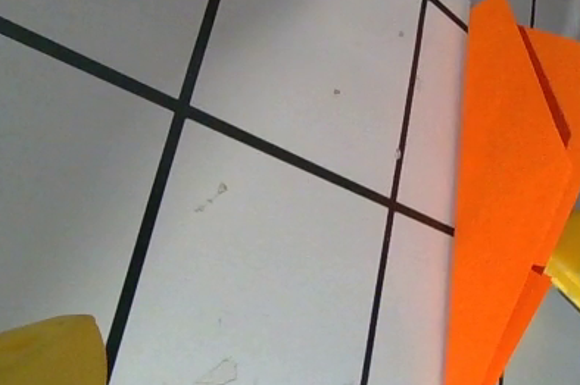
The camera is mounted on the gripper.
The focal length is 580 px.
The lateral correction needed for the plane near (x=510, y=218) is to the right.
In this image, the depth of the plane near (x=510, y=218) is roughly twenty-four centimetres.
